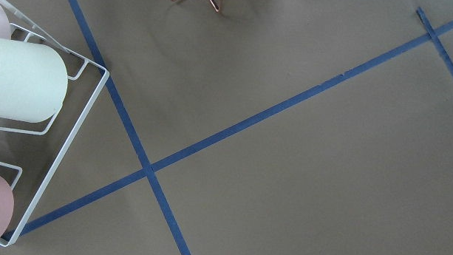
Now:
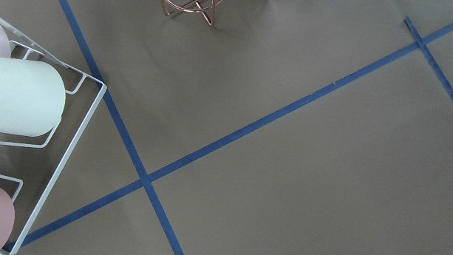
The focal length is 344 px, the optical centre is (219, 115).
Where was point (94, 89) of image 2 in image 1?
[97, 76]
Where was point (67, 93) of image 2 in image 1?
[69, 79]
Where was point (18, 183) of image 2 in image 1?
[17, 171]
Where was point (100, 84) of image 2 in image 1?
[103, 70]
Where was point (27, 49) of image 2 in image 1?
[28, 32]
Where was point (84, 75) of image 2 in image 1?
[86, 60]
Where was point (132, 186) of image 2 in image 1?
[135, 176]
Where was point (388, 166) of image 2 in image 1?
[396, 160]
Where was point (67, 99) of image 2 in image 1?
[69, 85]
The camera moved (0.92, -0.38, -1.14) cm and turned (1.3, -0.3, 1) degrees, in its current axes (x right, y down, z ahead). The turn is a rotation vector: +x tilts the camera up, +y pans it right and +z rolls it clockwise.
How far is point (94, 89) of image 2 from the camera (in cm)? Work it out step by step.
Match in image 1: (97, 76)
Lens distortion: small
With the camera's turn undone = (97, 76) rotated by (-1.3, 0.3, -1) degrees = (99, 86)
Shift in x = 99 − 94 = 5 px, too small to triangulate
Estimated depth ≈ 43.1 cm
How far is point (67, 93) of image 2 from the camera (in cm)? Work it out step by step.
Match in image 1: (69, 79)
Lens distortion: small
With the camera's turn undone = (69, 79) rotated by (-1.3, 0.3, -1) degrees = (71, 90)
Shift in x = 71 − 67 = 4 px, too small to triangulate
Estimated depth ≈ 41.8 cm
